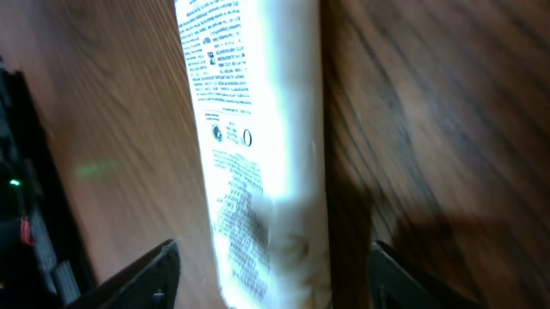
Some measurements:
[request] I need the distance between the fingertips and the white tube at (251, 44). Answer in inches.
[reply] 2.7
